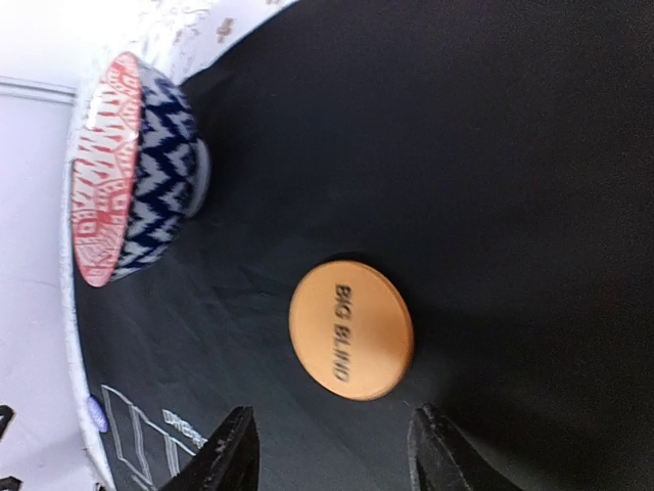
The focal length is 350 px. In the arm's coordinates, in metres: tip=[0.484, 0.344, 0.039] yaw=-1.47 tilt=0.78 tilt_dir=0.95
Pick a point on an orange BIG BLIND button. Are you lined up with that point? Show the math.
Orange BIG BLIND button: at (348, 319)
Where the gripper would land if lowered straight down: (370, 398)
Error right in the image ≈ -0.007 m
Error up in the image ≈ 0.027 m
Image right, in the arm's axes = (cos(yaw), sin(yaw)) = (cos(-1.47), sin(-1.47)) = (0.101, -0.995)
Image up, in the arm's axes = (-sin(yaw), cos(yaw)) = (0.995, 0.101)
Move = error right × image right + error up × image up = -0.007 × (0.101, -0.995) + 0.027 × (0.995, 0.101) = (0.026, 0.010) m
Target = tip + move = (0.484, 0.344) + (0.026, 0.010) = (0.510, 0.354) m
Length of the move = √(0.026² + 0.010²) = 0.028 m
Lined up (within 0.02 m)? 0.028 ≥ 0.02, so no
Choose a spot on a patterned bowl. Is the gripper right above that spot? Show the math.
Patterned bowl: at (141, 166)
Where the gripper would land if lowered straight down: (370, 398)
Error right in the image ≈ -0.062 m
Error up in the image ≈ 0.082 m
Image right, in the arm's axes = (cos(yaw), sin(yaw)) = (cos(-1.47), sin(-1.47)) = (0.101, -0.995)
Image up, in the arm's axes = (-sin(yaw), cos(yaw)) = (0.995, 0.101)
Move = error right × image right + error up × image up = -0.062 × (0.101, -0.995) + 0.082 × (0.995, 0.101) = (0.075, 0.070) m
Target = tip + move = (0.484, 0.344) + (0.075, 0.070) = (0.559, 0.414) m
Length of the move = √(0.075² + 0.070²) = 0.103 m
Lined up (within 0.02 m)? 0.103 ≥ 0.02, so no
